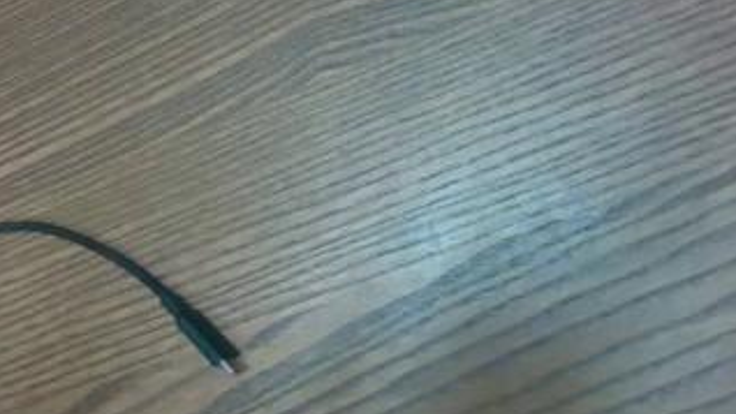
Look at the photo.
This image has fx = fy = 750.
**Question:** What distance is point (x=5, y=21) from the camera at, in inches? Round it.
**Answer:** approximately 12 inches

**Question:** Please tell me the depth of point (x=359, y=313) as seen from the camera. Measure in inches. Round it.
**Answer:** approximately 11 inches

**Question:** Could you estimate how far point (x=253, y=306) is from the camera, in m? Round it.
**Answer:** approximately 0.28 meters

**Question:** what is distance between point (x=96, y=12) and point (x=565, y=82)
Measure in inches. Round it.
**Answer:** approximately 7 inches

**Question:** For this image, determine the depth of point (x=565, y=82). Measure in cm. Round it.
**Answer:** approximately 27 centimeters

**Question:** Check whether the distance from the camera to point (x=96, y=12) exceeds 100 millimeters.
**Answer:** yes

